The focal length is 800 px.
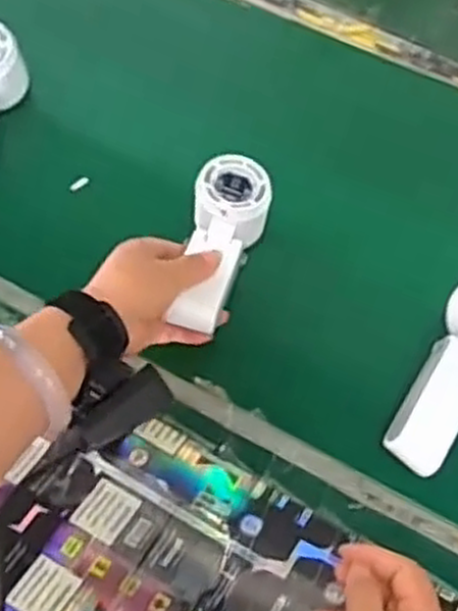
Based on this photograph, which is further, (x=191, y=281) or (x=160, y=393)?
(x=191, y=281)

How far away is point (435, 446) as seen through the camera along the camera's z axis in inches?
21.92

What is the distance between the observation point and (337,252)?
114.8cm

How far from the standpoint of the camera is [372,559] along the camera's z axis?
1.550 feet

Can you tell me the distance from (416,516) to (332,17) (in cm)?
51.9

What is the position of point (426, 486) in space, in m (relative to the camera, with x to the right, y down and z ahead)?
(0.293, 0.266, 1.139)

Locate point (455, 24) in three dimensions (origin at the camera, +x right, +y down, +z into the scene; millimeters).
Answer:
(221, -263, 837)

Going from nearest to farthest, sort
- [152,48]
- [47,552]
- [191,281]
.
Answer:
[47,552] → [191,281] → [152,48]

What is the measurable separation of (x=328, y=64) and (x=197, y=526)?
701 mm

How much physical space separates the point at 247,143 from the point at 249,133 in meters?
0.014

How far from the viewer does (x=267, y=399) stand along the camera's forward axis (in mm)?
1203

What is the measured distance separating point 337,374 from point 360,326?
78 mm

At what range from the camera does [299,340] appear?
3.883 feet

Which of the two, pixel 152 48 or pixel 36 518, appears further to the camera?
pixel 152 48

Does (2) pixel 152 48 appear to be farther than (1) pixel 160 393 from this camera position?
Yes

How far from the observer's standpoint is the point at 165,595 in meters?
0.503

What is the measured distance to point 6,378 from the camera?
17.82 inches

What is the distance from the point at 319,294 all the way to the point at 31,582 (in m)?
0.735

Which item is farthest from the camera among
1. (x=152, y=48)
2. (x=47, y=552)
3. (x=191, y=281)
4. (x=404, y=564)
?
(x=152, y=48)

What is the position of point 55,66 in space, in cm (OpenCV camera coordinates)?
(-19.8, -26.4, 99.6)

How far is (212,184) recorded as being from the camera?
2.147 ft

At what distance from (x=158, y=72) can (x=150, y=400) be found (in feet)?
1.989

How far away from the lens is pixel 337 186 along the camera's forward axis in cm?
112.1
